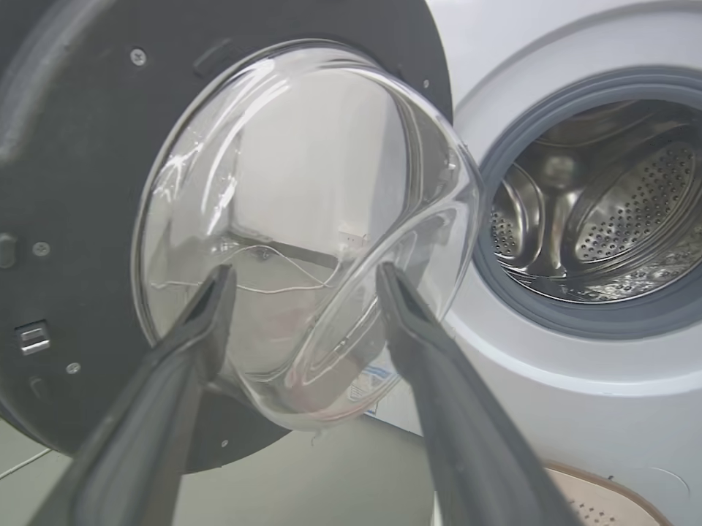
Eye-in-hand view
Let me know the depth of pixel (376, 433).
[1] 36 centimetres
[2] 51 centimetres
[3] 25 centimetres
[4] 72 centimetres
4
Is pixel (638, 464) located more distant from the camera compared to pixel (676, 79)?
[1] Yes
[2] No
1
Any idea how far pixel (638, 464) is from pixel (673, 332)?
[1] 11 centimetres
[2] 5 centimetres
[3] 23 centimetres
3
